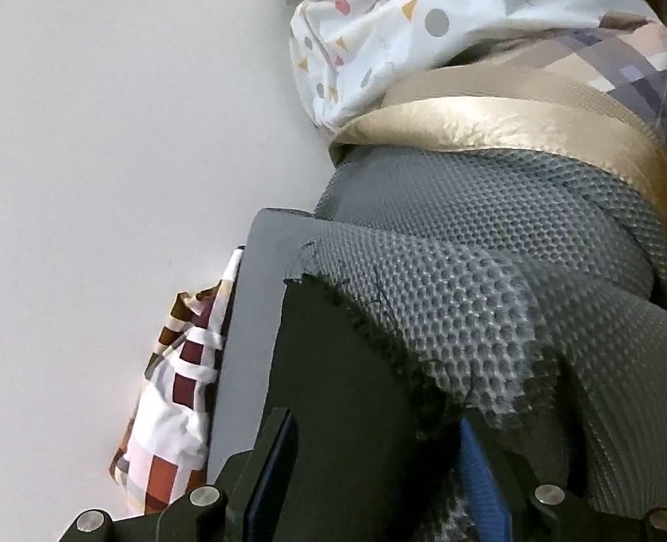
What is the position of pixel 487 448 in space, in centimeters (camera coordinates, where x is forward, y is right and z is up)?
(8.8, 3.8, -4.4)

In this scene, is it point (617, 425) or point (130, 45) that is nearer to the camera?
point (617, 425)

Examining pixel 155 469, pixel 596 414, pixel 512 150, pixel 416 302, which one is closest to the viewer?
pixel 596 414

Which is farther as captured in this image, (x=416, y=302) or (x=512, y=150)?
(x=512, y=150)

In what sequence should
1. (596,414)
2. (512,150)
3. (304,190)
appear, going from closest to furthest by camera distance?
1. (596,414)
2. (512,150)
3. (304,190)

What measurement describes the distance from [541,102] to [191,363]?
0.536 m

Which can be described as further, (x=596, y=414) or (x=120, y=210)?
(x=120, y=210)

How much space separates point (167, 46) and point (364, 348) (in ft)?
2.187

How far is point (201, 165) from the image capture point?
0.641 meters

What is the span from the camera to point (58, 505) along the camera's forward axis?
25.48 inches

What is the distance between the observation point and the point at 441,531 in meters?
0.100

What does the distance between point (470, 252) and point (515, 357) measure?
1.64 inches

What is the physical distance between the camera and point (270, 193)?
0.682 meters

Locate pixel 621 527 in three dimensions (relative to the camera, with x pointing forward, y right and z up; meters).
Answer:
(0.057, 0.061, -0.054)

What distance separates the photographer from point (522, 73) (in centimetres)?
24.1

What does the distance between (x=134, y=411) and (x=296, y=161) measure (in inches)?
21.64

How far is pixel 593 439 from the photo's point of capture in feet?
0.341

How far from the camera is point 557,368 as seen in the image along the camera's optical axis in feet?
0.335

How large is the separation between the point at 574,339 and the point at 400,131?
0.231m

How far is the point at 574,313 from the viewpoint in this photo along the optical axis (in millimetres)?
107

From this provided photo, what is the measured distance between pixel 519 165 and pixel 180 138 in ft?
1.864

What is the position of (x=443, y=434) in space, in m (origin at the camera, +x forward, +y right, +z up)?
(0.107, 0.032, -0.047)

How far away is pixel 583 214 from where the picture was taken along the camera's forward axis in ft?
0.582
